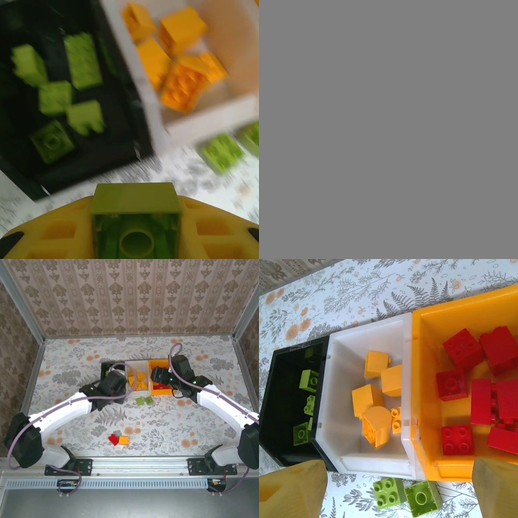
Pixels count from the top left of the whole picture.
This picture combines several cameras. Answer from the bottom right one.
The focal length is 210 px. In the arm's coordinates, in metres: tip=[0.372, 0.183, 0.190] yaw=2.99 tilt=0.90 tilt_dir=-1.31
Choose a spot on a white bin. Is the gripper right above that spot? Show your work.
White bin: pixel (344, 421)
Where the gripper would land: (460, 466)
Offset right in the image ≈ -0.144 m
Offset up in the image ≈ 0.059 m
Image right, in the arm's axes = (cos(yaw), sin(yaw)) = (cos(2.99), sin(2.99)) = (-0.989, 0.151)
Image up, in the arm's axes = (-sin(yaw), cos(yaw)) = (-0.151, -0.989)
Move = offset right * image right + offset up * image up = -0.144 * (-0.989, 0.151) + 0.059 * (-0.151, -0.989) = (0.134, -0.080) m
Target = tip + move = (0.372, 0.183) + (0.134, -0.080) = (0.506, 0.103) m
Length of the move = sqrt(0.134^2 + (-0.080)^2) = 0.156 m
Lined up (within 0.02 m)? 0.156 >= 0.02, so no
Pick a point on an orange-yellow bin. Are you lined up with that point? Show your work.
Orange-yellow bin: pixel (476, 307)
Where the gripper would land: (460, 466)
Offset right in the image ≈ 0.041 m
Offset up in the image ≈ 0.148 m
Image right, in the arm's axes = (cos(yaw), sin(yaw)) = (cos(2.99), sin(2.99)) = (-0.989, 0.151)
Image up, in the arm's axes = (-sin(yaw), cos(yaw)) = (-0.151, -0.989)
Move = offset right * image right + offset up * image up = 0.041 * (-0.989, 0.151) + 0.148 * (-0.151, -0.989) = (-0.063, -0.140) m
Target = tip + move = (0.372, 0.183) + (-0.063, -0.140) = (0.309, 0.043) m
Length of the move = sqrt((-0.063)^2 + (-0.140)^2) = 0.154 m
Lined up (within 0.02 m)? 0.154 >= 0.02, so no
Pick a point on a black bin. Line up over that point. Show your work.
Black bin: pixel (268, 421)
Where the gripper would land: (460, 466)
Offset right in the image ≈ -0.264 m
Offset up in the image ≈ 0.068 m
Image right, in the arm's axes = (cos(yaw), sin(yaw)) = (cos(2.99), sin(2.99)) = (-0.989, 0.151)
Image up, in the arm's axes = (-sin(yaw), cos(yaw)) = (-0.151, -0.989)
Move = offset right * image right + offset up * image up = -0.264 * (-0.989, 0.151) + 0.068 * (-0.151, -0.989) = (0.251, -0.107) m
Target = tip + move = (0.372, 0.183) + (0.251, -0.107) = (0.623, 0.076) m
Length of the move = sqrt(0.251^2 + (-0.107)^2) = 0.273 m
Lined up before moving (within 0.02 m)? 0.273 >= 0.02, so no
